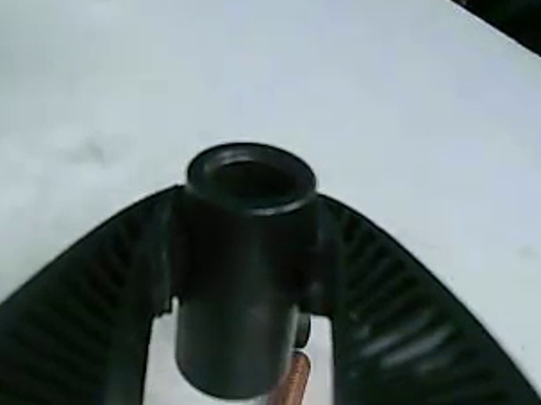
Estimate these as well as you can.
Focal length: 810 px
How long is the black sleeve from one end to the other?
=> 44 mm
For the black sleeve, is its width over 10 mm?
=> Yes
